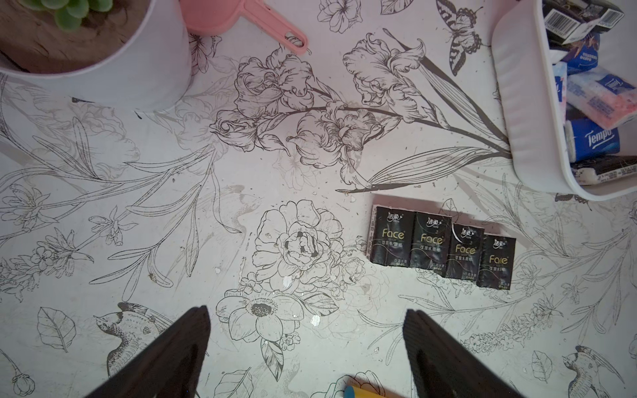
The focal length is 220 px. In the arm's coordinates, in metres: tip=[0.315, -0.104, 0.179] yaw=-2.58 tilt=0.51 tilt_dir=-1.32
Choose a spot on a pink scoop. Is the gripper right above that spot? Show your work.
Pink scoop: at (211, 17)
Where the gripper would land: (286, 244)
Offset right in the picture ≈ -0.080 m
Offset up in the picture ≈ 0.233 m
Picture right, in the arm's axes = (cos(yaw), sin(yaw)) = (cos(-2.58), sin(-2.58)) = (-0.846, -0.533)
Picture up, in the arm's axes = (-sin(yaw), cos(yaw)) = (0.533, -0.846)
Move = offset right · picture right + offset up · picture up = -0.080 · (-0.846, -0.533) + 0.233 · (0.533, -0.846) = (0.192, -0.154) m
Target = tip + move = (0.315, -0.104) + (0.192, -0.154) = (0.507, -0.258) m
Length of the move = √(0.192² + (-0.154)²) = 0.246 m
Lined up (within 0.02 m)? 0.246 ≥ 0.02, so no
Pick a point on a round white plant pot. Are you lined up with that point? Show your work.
Round white plant pot: at (140, 79)
Where the gripper would land: (286, 244)
Offset right in the picture ≈ -0.111 m
Offset up in the picture ≈ 0.132 m
Picture right, in the arm's axes = (cos(yaw), sin(yaw)) = (cos(-2.58), sin(-2.58)) = (-0.846, -0.533)
Picture up, in the arm's axes = (-sin(yaw), cos(yaw)) = (0.533, -0.846)
Move = offset right · picture right + offset up · picture up = -0.111 · (-0.846, -0.533) + 0.132 · (0.533, -0.846) = (0.164, -0.053) m
Target = tip + move = (0.315, -0.104) + (0.164, -0.053) = (0.479, -0.157) m
Length of the move = √(0.164² + (-0.053)²) = 0.172 m
Lined up (within 0.02 m)? 0.172 ≥ 0.02, so no
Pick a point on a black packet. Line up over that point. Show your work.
Black packet: at (498, 246)
Where the gripper would land: (286, 244)
Offset right in the picture ≈ 0.256 m
Offset up in the picture ≈ -0.008 m
Picture right, in the arm's axes = (cos(yaw), sin(yaw)) = (cos(-2.58), sin(-2.58)) = (-0.846, -0.533)
Picture up, in the arm's axes = (-sin(yaw), cos(yaw)) = (0.533, -0.846)
Move = offset right · picture right + offset up · picture up = 0.256 · (-0.846, -0.533) + (-0.008) · (0.533, -0.846) = (-0.221, -0.130) m
Target = tip + move = (0.315, -0.104) + (-0.221, -0.130) = (0.094, -0.234) m
Length of the move = √((-0.221)² + (-0.130)²) = 0.256 m
Lined up before the move (within 0.02 m)? 0.256 ≥ 0.02, so no
